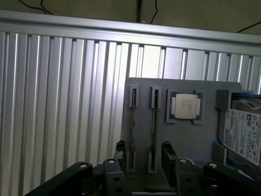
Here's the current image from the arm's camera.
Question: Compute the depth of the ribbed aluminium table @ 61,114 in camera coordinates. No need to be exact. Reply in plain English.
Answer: Its depth is about 288 millimeters.

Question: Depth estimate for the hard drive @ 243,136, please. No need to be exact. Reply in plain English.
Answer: Maybe 215 millimeters.

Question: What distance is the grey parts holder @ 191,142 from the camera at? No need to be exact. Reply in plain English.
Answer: About 285 millimeters from the camera.

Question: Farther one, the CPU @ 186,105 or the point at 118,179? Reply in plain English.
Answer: The CPU @ 186,105 is more distant.

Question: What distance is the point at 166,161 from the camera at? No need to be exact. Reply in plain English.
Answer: 124 millimeters from the camera.

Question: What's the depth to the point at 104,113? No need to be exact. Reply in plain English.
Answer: It's 289 millimeters away.

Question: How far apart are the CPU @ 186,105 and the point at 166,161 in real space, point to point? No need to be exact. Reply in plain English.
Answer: approx 162 millimeters

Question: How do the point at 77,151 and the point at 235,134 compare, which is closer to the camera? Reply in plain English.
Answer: Pretty sure it's the point at 235,134.

